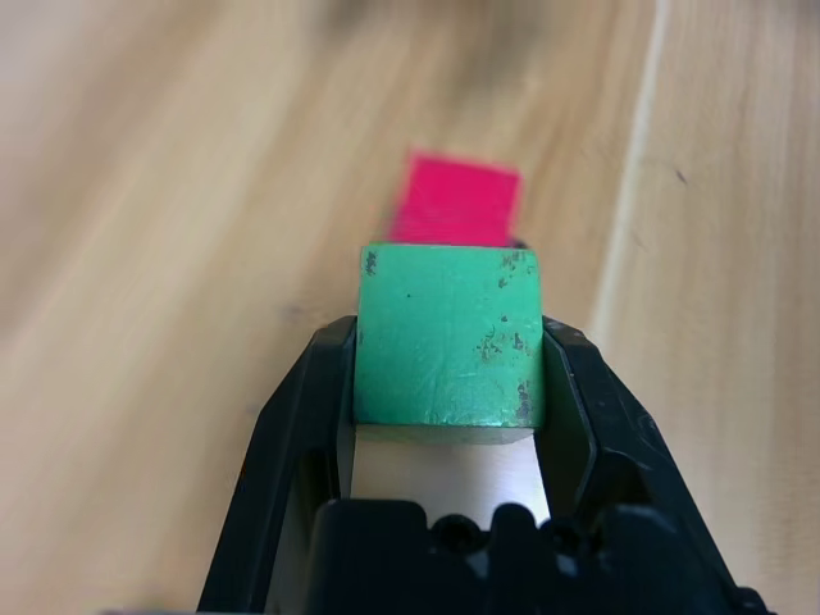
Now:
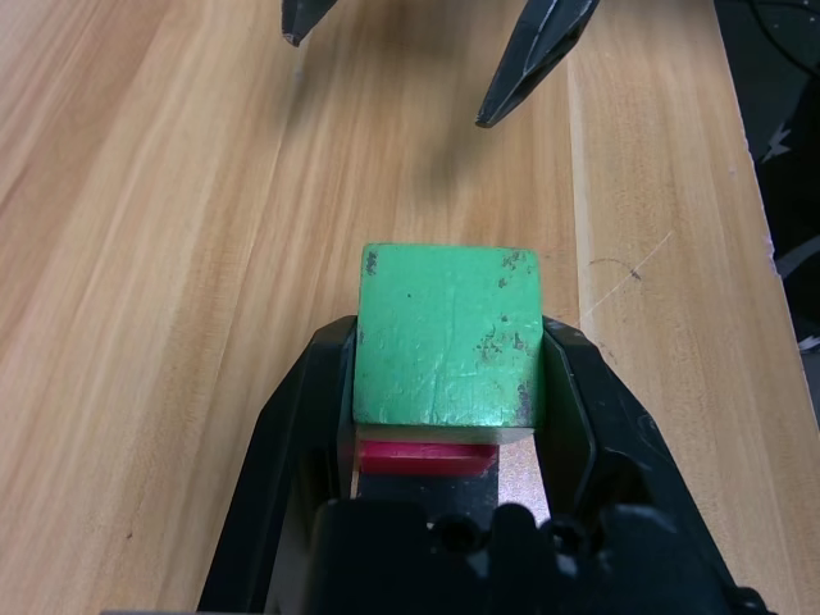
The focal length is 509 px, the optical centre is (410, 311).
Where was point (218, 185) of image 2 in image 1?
[312, 52]
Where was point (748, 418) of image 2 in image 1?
[763, 319]
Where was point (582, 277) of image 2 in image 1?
[627, 172]
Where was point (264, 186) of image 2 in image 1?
[351, 58]
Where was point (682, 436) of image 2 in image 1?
[691, 321]
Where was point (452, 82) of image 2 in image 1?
out of view
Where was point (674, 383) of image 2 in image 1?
[695, 276]
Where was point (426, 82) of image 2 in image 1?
out of view
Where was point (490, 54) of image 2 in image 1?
out of view
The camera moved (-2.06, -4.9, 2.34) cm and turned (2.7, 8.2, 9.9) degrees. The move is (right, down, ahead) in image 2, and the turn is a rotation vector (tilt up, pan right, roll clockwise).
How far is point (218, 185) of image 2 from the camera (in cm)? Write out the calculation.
Same point in image 1: (312, 52)
Lens distortion: small
With the camera's turn undone = (312, 52) rotated by (-2.7, -8.2, -9.9) degrees = (194, 98)
Parallax in y = 98 - 185 = -87 px
Pixels from centre = 98 - 311 = -213 px
Depth = (focal length × move down - pixels from centre × move ahead) / parallax = (509 × (-4.9) - (-213) × 2.34) / (-87) = (-2494.1 - (-498.42)) / (-87) = -1995.68 / (-87) = 22.9 cm
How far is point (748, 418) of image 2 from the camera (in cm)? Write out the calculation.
Same point in image 1: (763, 319)
Lens distortion: small
With the camera's turn undone = (763, 319) rotated by (-2.7, -8.2, -9.9) degrees = (663, 291)
Parallax in y = 291 - 418 = -127 px
Pixels from centre = 291 - 311 = -20 px
Depth = (focal length × move down - pixels from centre × move ahead) / parallax = (509 × (-4.9) - (-20) × 2.34) / (-127) = (-2494.1 - (-46.8)) / (-127) = -2447.3 / (-127) = 19.3 cm
